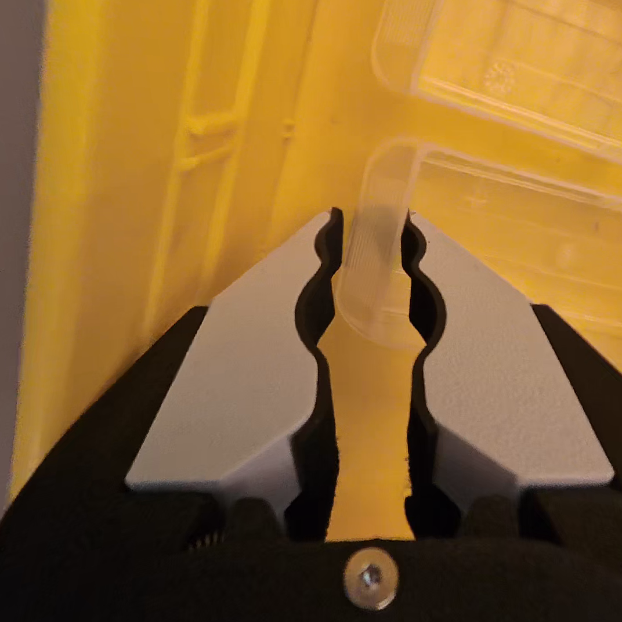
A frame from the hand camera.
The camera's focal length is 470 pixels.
Say the depth of the spot at pixel (210,314). Give it in cm. Roughly is fine. Don't use digits.

Ten centimetres

What's the depth of the spot at pixel (311,314) in this frame in cm? Roughly is fine. Don't use digits.

Ten centimetres

How far off is the spot at pixel (240,49) from whoever took this picture in cm? Roughly is fine. Don't use digits.

Nine centimetres

The spot at pixel (191,281) further away than the spot at pixel (220,69)? Write 1 for yes and 0 for no.

1

Please report the distance between the lens and the spot at pixel (546,382). Give it in cm. Roughly is fine. Don't use digits.

Eight centimetres

depth from camera for the spot at pixel (475,242)
Give it in cm. Roughly is fine. Don't use digits.

Fifteen centimetres

Compute the norm of the vector from the spot at pixel (191,281) to the spot at pixel (475,242). Give it in cm. Roughly is fine. Don't use digits.

Ten centimetres

